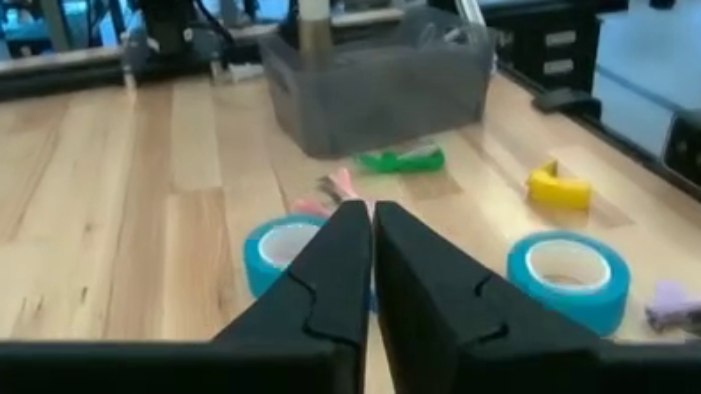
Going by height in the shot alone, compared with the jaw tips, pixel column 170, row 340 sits lower.
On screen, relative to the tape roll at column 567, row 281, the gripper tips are higher.
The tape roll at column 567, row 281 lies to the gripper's right.
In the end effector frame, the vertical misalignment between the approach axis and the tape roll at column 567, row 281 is 13 cm down.
